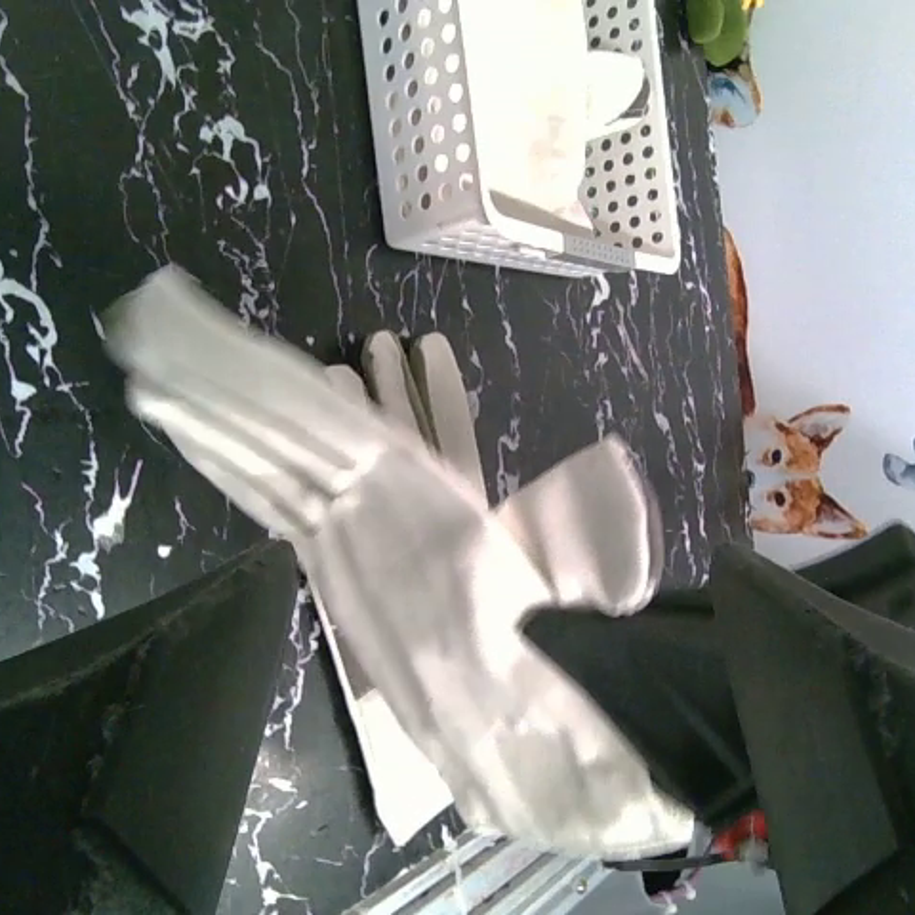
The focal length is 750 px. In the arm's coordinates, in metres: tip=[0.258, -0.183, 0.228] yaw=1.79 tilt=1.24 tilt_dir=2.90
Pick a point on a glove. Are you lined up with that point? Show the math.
Glove: pixel (429, 580)
Going straight down, the gripper lands at: (59, 560)
Gap right in the image ~ 0.058 m
Gap up in the image ~ -0.007 m
Image right, in the arm's axes = (cos(yaw), sin(yaw)) = (cos(1.79), sin(1.79)) = (-0.217, 0.976)
Image up, in the arm's axes = (-sin(yaw), cos(yaw)) = (-0.976, -0.217)
Move = gap right * image right + gap up * image up = 0.058 * (-0.217, 0.976) + (-0.007) * (-0.976, -0.217) = (-0.006, 0.058) m
Goal = tip + move = (0.258, -0.183) + (-0.006, 0.058) = (0.252, -0.125) m
Distance to move = sqrt((-0.006)**2 + 0.058**2) = 0.058 m
Lined up (within 0.02 m)? 0.058 >= 0.02, so no
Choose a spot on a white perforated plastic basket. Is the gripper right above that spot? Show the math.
White perforated plastic basket: pixel (437, 208)
Going straight down, the gripper lands at: (59, 560)
Gap right in the image ~ 0.145 m
Gap up in the image ~ 0.181 m
Image right, in the arm's axes = (cos(yaw), sin(yaw)) = (cos(1.79), sin(1.79)) = (-0.217, 0.976)
Image up, in the arm's axes = (-sin(yaw), cos(yaw)) = (-0.976, -0.217)
Move = gap right * image right + gap up * image up = 0.145 * (-0.217, 0.976) + 0.181 * (-0.976, -0.217) = (-0.208, 0.102) m
Goal = tip + move = (0.258, -0.183) + (-0.208, 0.102) = (0.050, -0.081) m
Distance to move = sqrt((-0.208)**2 + 0.102**2) = 0.232 m
Lined up (within 0.02 m)? 0.232 >= 0.02, so no
